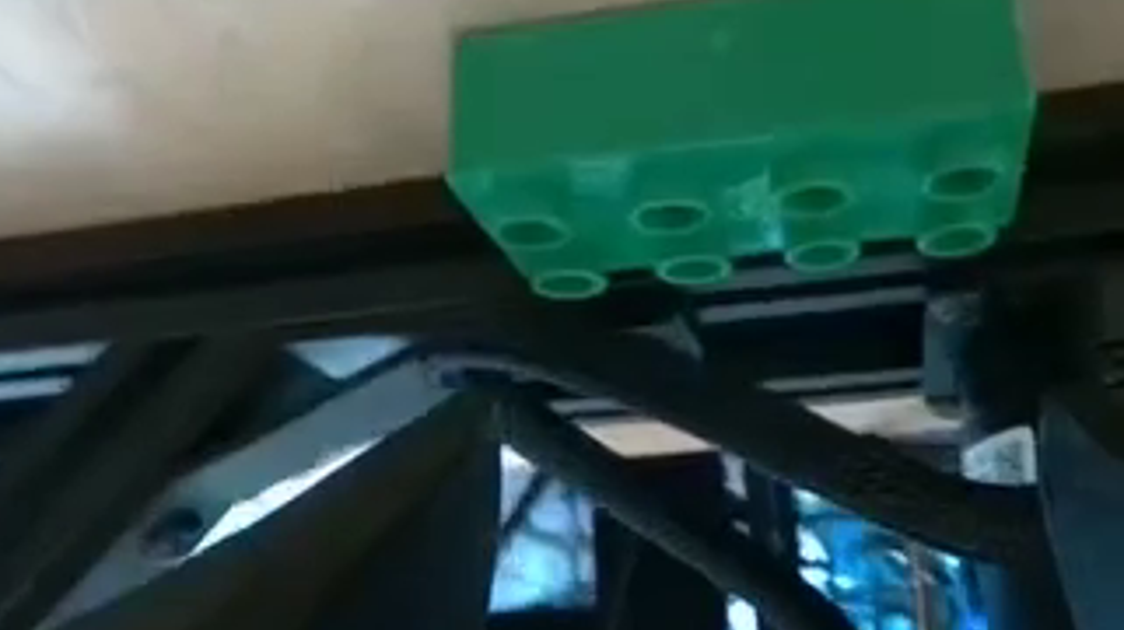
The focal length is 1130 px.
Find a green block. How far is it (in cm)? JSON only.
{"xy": [779, 117], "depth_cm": 11.8}
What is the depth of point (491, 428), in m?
0.100
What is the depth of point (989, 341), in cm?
17.2
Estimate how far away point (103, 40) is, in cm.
12.8
